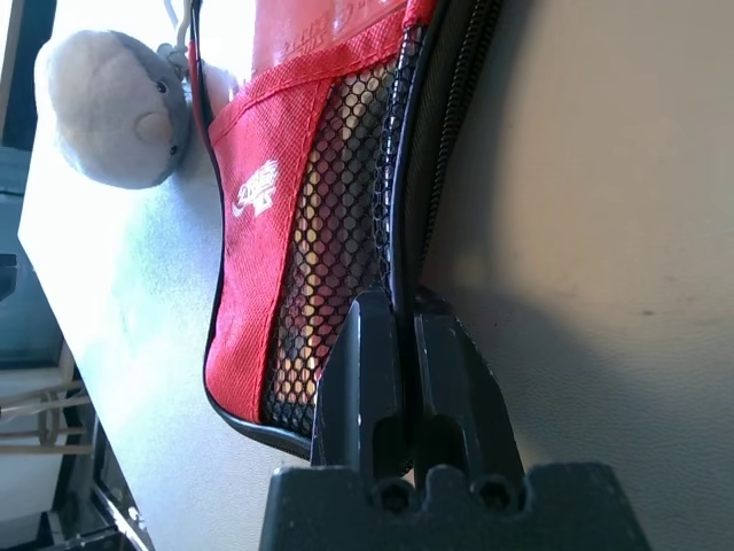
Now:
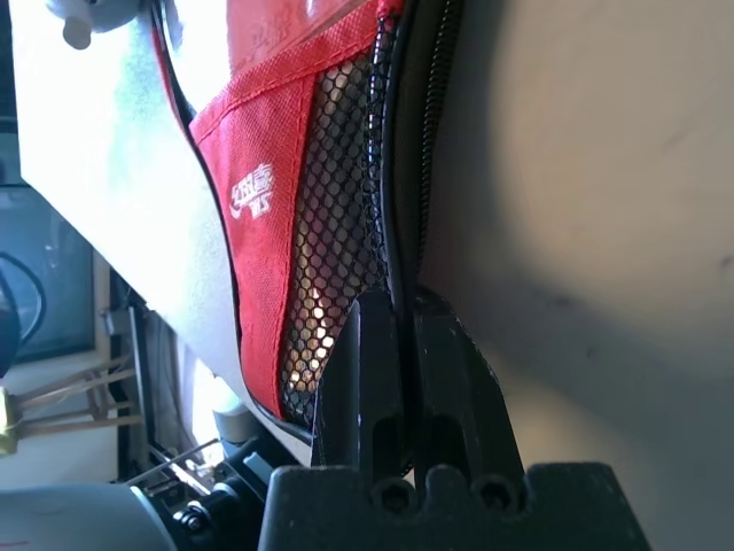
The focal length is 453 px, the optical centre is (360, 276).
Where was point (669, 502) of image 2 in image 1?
out of view
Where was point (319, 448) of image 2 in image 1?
on the gripper
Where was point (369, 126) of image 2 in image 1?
moved
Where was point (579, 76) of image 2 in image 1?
out of view
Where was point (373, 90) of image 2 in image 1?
moved
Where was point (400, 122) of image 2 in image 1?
moved
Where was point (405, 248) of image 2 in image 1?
moved
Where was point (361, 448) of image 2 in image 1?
on the gripper
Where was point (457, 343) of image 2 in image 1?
on the gripper
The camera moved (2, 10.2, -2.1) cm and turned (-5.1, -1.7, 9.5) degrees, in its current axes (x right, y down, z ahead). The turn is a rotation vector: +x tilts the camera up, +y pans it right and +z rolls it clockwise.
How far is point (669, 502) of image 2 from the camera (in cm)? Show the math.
Match in image 1: out of view, so can't triangulate
Estimated depth ≈ 9.8 cm
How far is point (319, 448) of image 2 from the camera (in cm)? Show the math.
Match in image 1: it moves with the camera, so can't triangulate
Estimated depth ≈ 8.0 cm
